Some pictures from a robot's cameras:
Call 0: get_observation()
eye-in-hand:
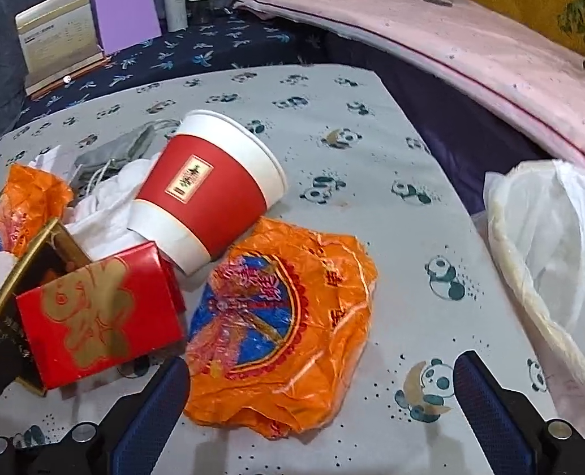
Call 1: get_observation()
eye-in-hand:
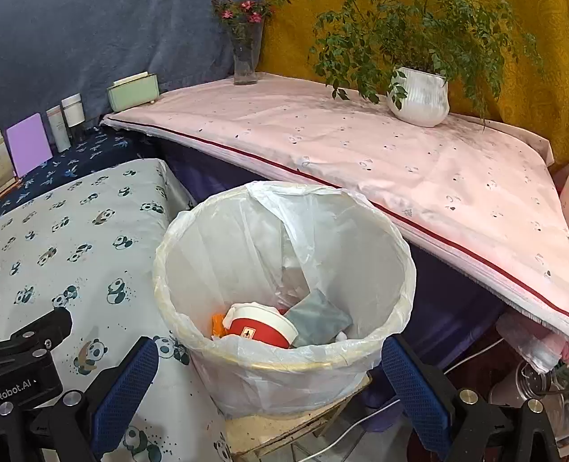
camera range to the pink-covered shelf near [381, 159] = 38.5 centimetres
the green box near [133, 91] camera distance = 80.0 centimetres
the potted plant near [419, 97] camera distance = 52.2 centimetres
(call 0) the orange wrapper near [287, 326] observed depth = 15.8 centimetres
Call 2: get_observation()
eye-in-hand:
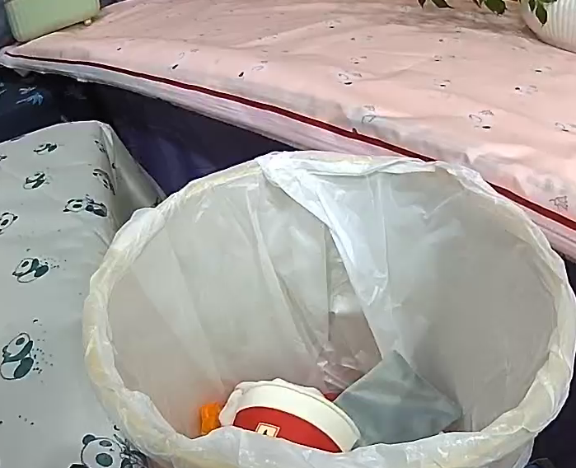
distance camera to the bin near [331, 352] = 42.5 centimetres
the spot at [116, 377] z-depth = 20.4 centimetres
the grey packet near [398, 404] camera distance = 35.8 centimetres
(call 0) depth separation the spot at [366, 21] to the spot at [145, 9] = 23.8 centimetres
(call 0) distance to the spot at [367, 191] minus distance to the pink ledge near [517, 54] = -23.0 centimetres
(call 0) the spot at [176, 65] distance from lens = 60.7 centimetres
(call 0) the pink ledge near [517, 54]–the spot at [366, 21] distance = 28.9 centimetres
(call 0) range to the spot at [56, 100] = 57.0 centimetres
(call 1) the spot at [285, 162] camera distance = 37.5 centimetres
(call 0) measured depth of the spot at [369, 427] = 14.4 centimetres
